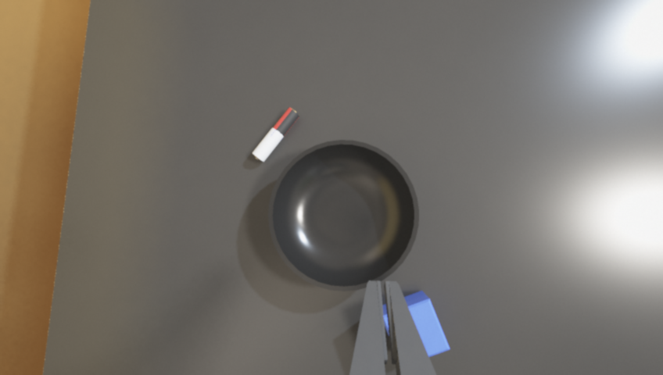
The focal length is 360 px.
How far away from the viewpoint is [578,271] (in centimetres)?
24.1

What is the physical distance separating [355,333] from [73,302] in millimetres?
215

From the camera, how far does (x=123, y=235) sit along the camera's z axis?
27.5 centimetres

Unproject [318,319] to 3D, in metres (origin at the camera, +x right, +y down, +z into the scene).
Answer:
(-0.009, 0.094, 0.254)

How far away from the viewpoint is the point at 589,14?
261mm

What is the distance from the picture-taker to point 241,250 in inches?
10.44

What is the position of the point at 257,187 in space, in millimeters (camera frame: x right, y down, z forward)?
(-56, 0, 270)

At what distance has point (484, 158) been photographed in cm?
25.6

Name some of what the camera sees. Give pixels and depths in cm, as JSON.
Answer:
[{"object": "cube", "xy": [424, 323], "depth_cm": 21.7}, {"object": "bowl", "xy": [343, 215], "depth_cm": 25.7}, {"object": "battery", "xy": [275, 134], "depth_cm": 26.2}]

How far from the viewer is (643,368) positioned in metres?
0.231

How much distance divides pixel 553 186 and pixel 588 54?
0.100 metres

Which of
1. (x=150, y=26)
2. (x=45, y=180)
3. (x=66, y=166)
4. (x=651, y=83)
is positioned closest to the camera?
(x=651, y=83)

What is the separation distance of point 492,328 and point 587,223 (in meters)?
0.096

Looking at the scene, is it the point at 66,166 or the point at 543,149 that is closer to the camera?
the point at 543,149

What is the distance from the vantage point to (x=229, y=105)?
0.279 m

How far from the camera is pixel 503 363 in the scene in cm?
23.9

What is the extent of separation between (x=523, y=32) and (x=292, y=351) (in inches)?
11.28

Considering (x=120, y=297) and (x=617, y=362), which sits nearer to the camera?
(x=617, y=362)
